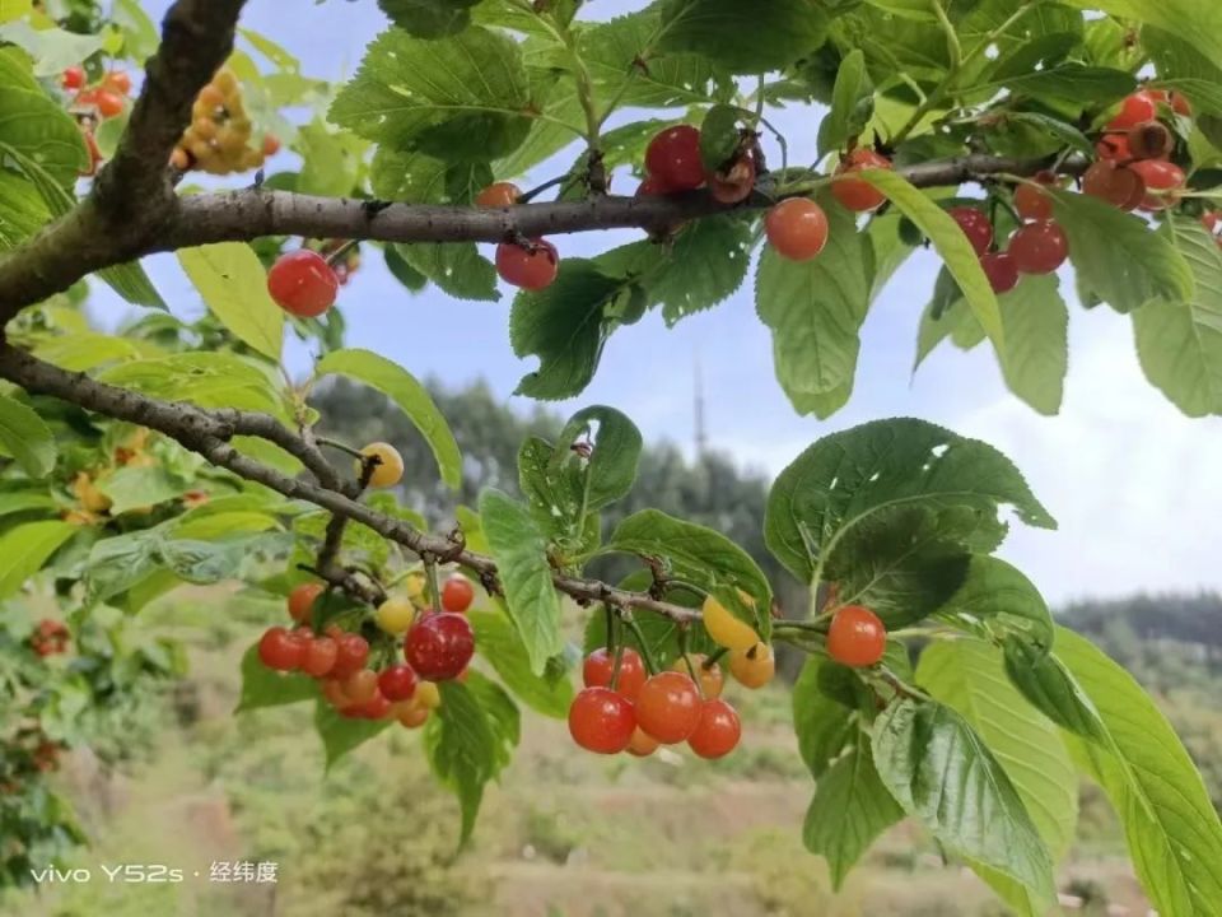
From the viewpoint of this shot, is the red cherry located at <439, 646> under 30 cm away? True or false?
false
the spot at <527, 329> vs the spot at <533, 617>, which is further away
The spot at <527, 329> sits farther back.
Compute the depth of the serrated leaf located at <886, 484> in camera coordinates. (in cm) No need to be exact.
It's about 41 cm away.
